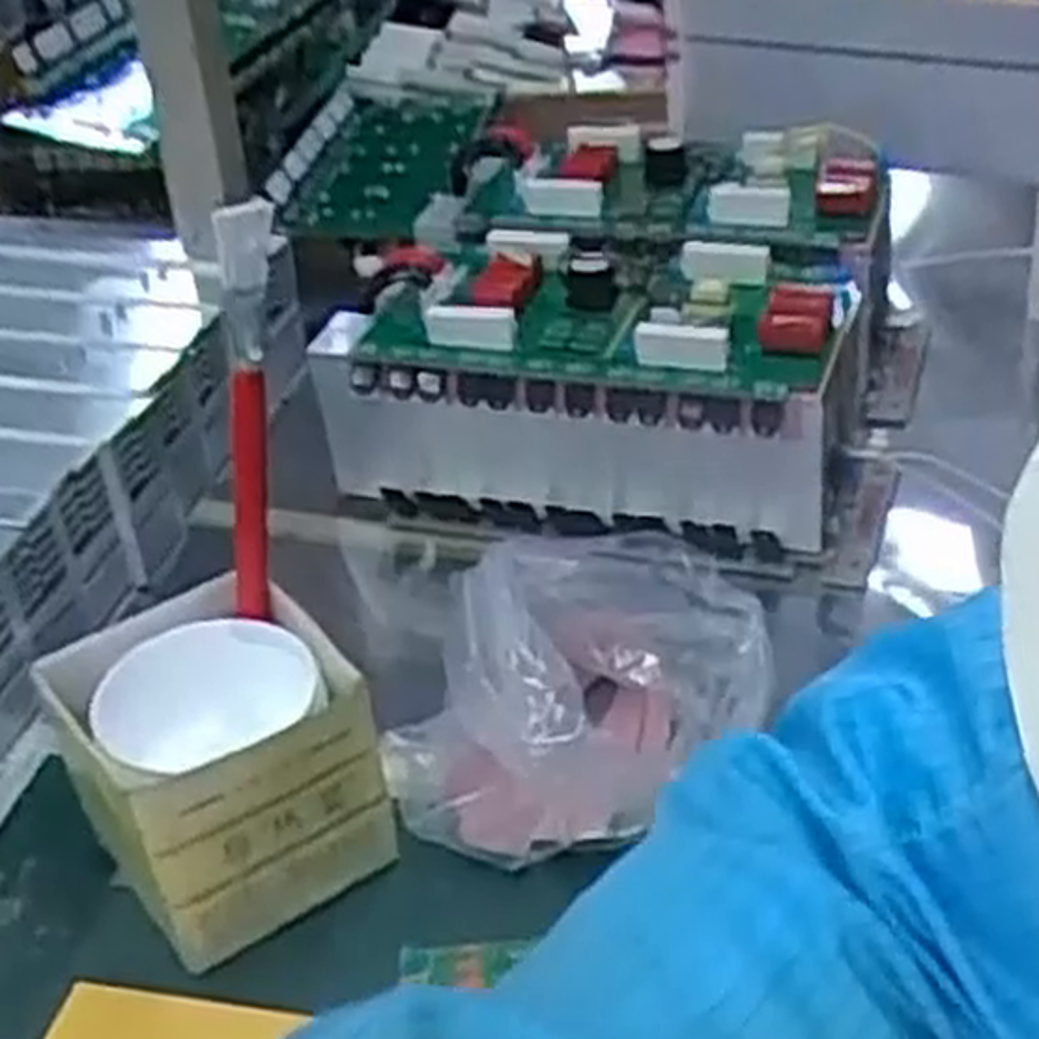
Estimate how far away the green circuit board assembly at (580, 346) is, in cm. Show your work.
Edges: (308, 346), (919, 342)
Real size ≈ 37.1 cm
Apparent size = √((919 - 308)² + (346 - 342)²) = 611 px
Focal length ≈ 1500 px
Depth = focal length × real size / apparent size = 1500 × 37.1 / 611 = 91.1 cm
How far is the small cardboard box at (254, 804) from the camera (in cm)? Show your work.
Edges: (155, 607), (308, 913)
Real size ≈ 15.2 cm
Apparent size = √((308 - 155)² + (913 - 607)²) = 342 px
Depth = focal length × real size / apparent size = 1500 × 15.2 / 342 = 66.7 cm
